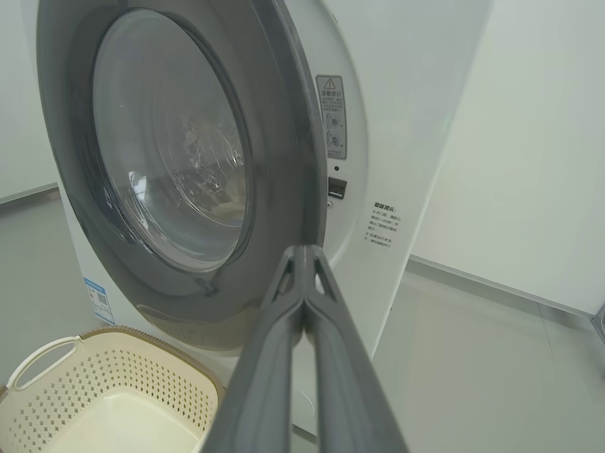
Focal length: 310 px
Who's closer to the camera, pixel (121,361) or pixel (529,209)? It's pixel (121,361).
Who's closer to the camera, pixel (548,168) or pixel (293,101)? It's pixel (293,101).
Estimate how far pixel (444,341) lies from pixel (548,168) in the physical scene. Close to 50.8cm.
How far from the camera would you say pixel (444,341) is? Around 79.0cm.
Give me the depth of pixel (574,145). Around 74.7cm.
